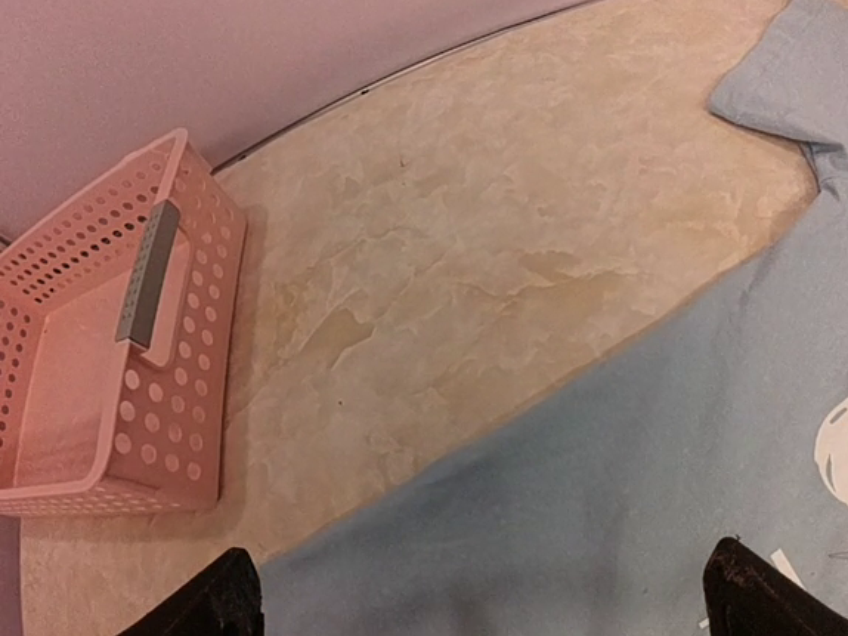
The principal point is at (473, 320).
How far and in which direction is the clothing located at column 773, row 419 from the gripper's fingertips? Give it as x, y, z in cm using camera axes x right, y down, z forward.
(11.3, -1.3, 8.1)

